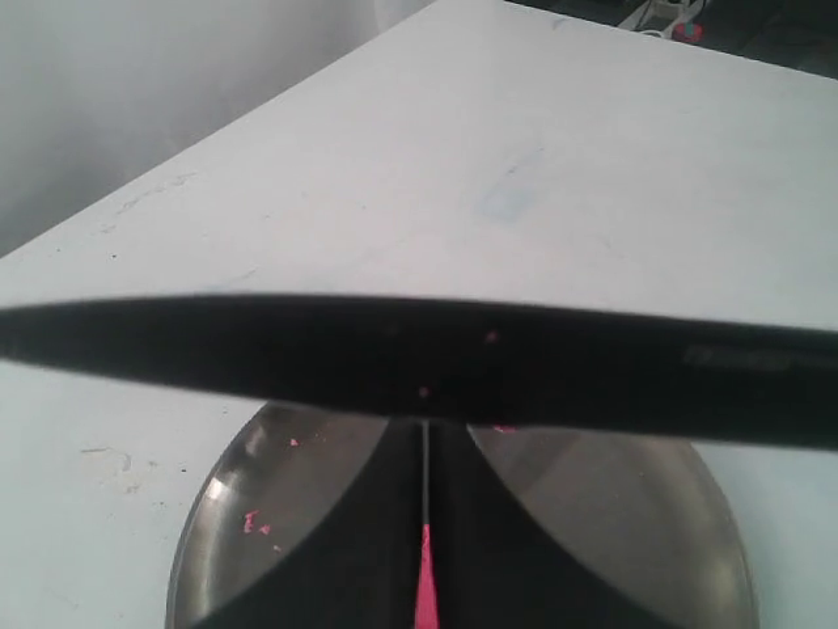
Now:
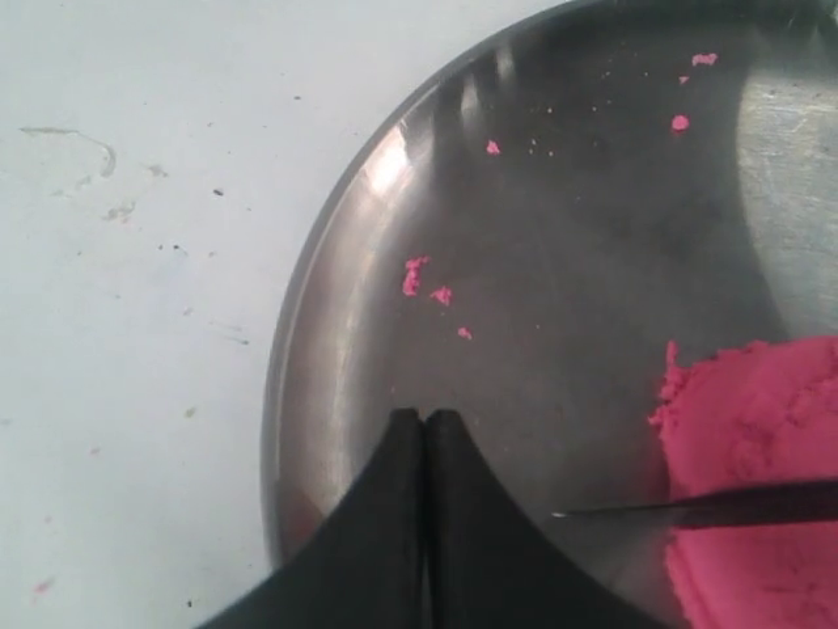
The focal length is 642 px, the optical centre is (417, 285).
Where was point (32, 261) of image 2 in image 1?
[86, 521]
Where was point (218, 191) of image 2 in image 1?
[184, 470]
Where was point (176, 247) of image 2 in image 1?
[161, 503]
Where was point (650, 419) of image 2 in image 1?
hidden
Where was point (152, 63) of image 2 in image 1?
[150, 404]
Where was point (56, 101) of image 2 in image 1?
[99, 432]
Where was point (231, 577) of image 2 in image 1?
out of view
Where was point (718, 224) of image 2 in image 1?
hidden
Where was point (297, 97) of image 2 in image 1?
[227, 412]
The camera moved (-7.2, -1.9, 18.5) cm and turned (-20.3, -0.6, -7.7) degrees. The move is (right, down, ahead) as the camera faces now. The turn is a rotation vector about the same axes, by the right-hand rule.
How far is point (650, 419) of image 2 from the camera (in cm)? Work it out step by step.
Same point in image 1: hidden, so can't triangulate
Depth ≈ 15.1 cm
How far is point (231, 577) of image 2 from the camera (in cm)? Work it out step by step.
Same point in image 1: out of view, so can't triangulate
Depth ≈ 14.1 cm
